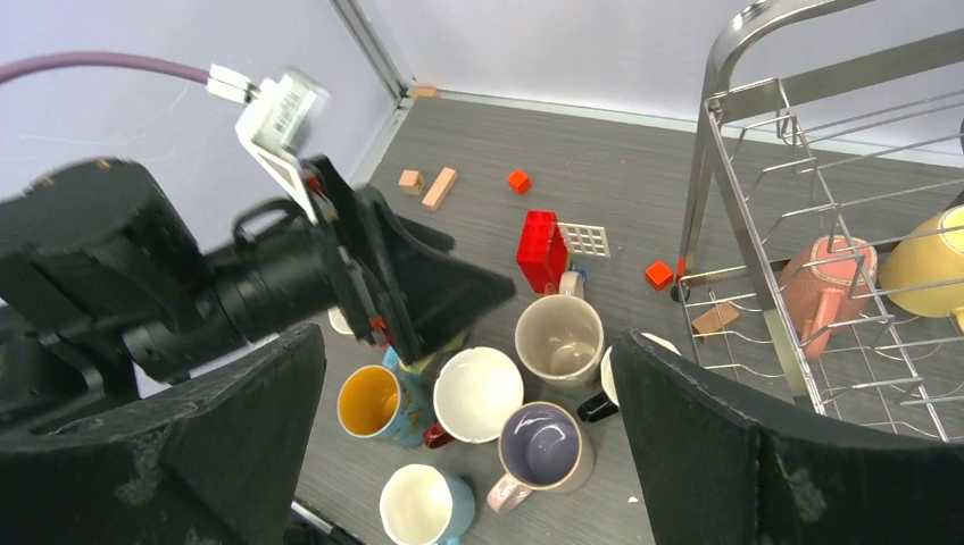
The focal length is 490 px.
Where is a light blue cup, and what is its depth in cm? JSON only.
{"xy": [426, 505], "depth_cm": 55.4}
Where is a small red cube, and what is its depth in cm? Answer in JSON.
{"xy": [520, 182], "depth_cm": 76.0}
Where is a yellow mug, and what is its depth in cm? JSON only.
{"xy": [925, 261], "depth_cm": 44.3}
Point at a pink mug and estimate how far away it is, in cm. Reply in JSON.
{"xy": [817, 303], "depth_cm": 46.4}
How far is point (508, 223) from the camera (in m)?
0.763
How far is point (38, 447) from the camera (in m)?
0.054
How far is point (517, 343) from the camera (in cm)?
52.7
